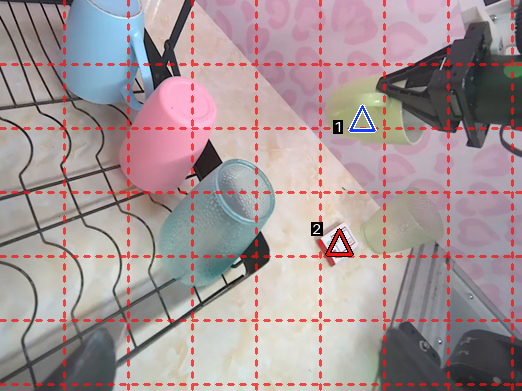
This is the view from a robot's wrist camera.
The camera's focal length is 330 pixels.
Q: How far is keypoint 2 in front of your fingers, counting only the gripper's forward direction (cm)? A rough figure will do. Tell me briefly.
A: 32 cm.
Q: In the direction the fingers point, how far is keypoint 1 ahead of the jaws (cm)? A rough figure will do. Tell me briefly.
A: Roughly 30 cm.
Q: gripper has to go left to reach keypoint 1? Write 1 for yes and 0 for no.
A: 0
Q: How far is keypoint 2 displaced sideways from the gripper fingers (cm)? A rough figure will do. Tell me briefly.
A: About 14 cm right.
